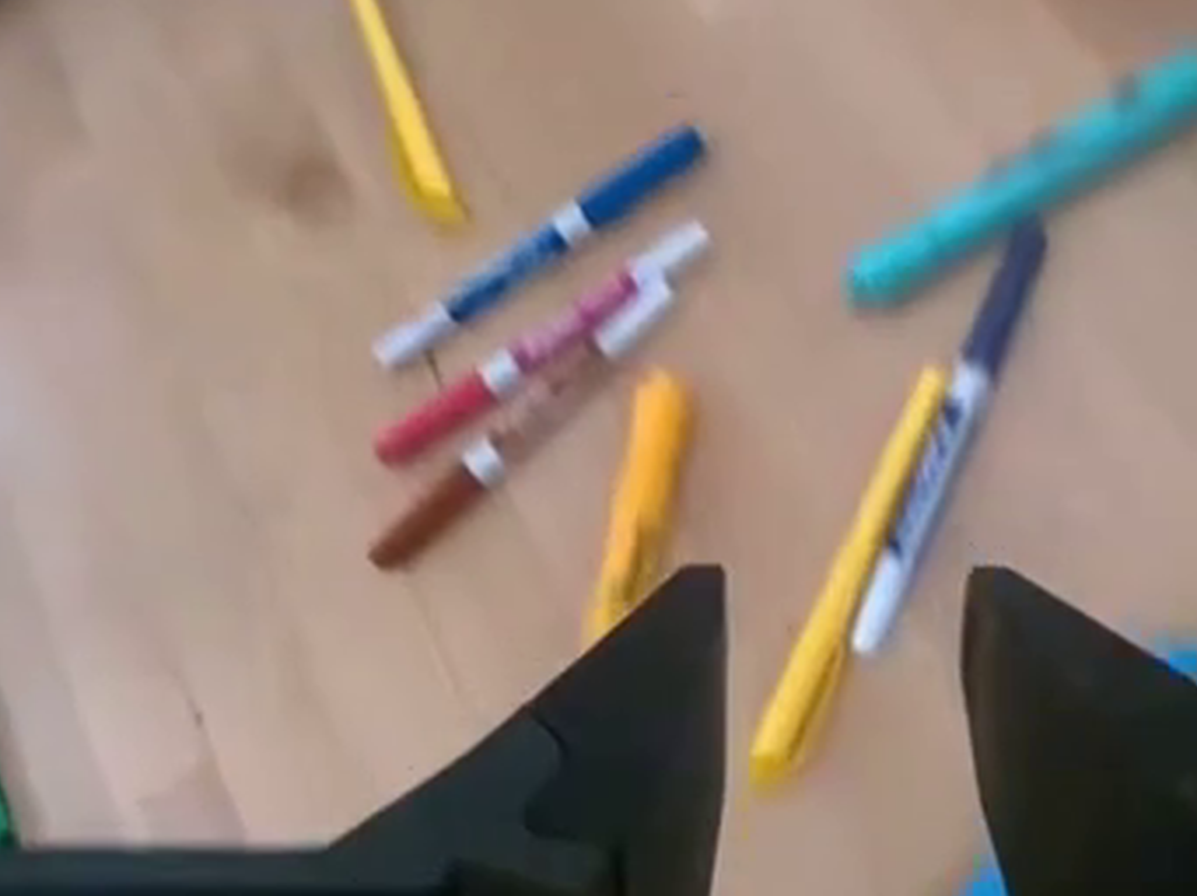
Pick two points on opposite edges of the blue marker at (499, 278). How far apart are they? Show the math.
Real size ≈ 13.5 cm
Edges: (381, 363), (698, 137)
Size in the image = √((698 − 381)² + (363 − 137)²) = 389 px
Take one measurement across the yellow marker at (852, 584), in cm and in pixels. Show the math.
Real size ≈ 13.1 cm
Edges: (762, 786), (944, 380)
Size in the image = √((944 − 762)² + (786 − 380)²) = 445 px
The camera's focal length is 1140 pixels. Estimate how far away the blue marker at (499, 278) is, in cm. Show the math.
Depth = focal length × real size ÷ size in the image = 1140 × 13.5 ÷ 389 = 39.6 cm
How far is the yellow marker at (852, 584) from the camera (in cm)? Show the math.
Depth = focal length × real size ÷ size in the image = 1140 × 13.1 ÷ 445 = 33.6 cm
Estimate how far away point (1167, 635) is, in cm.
31.2
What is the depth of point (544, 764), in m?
0.066
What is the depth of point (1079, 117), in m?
0.348
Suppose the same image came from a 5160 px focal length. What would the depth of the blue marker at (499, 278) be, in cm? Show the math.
Depth = focal length × real size ÷ size in the image = 5160 × 13.5 ÷ 389 = 179.1 cm
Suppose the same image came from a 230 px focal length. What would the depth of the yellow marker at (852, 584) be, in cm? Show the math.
Depth = focal length × real size ÷ size in the image = 230 × 13.1 ÷ 445 = 6.8 cm
